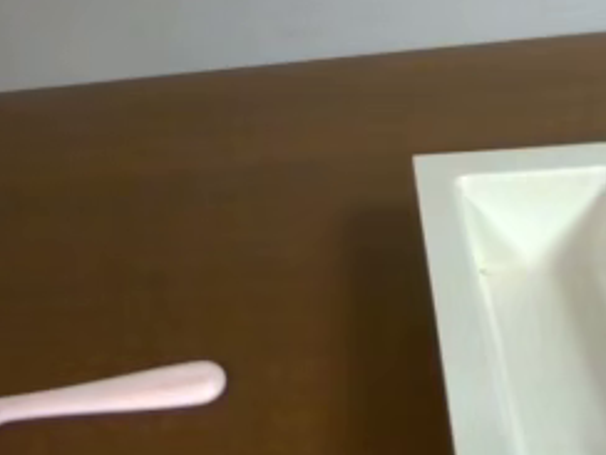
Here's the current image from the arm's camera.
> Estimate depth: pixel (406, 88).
Around 544 mm.
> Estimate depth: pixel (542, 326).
Around 346 mm.
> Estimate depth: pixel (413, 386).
Around 326 mm.
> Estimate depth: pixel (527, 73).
Around 546 mm.
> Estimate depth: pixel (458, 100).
Around 522 mm.
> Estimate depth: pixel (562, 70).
Around 540 mm.
